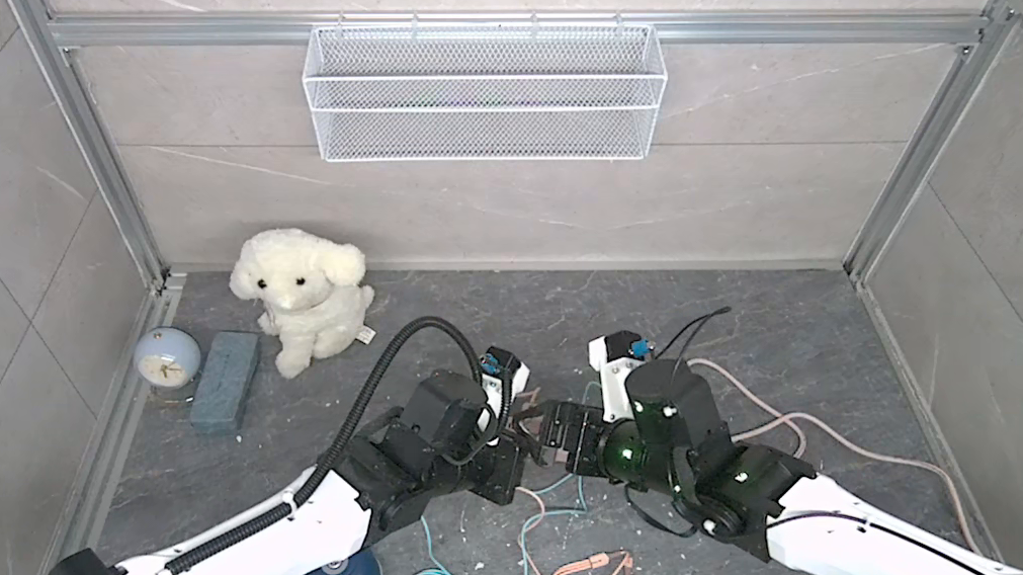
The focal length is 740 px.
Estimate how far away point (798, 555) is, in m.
0.552
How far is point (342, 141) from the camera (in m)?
0.984
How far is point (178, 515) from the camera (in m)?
0.958
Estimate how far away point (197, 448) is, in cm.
101.7
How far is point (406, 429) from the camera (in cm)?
63.7
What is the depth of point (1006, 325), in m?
0.950
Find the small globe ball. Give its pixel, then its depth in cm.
(167, 357), 102.2 cm
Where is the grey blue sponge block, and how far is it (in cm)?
(230, 365), 106.7 cm
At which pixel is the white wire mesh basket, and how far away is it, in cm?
(382, 104), 95.6 cm
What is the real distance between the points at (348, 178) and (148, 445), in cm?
48.5
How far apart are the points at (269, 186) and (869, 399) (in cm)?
95.0
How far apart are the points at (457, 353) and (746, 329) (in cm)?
63.5
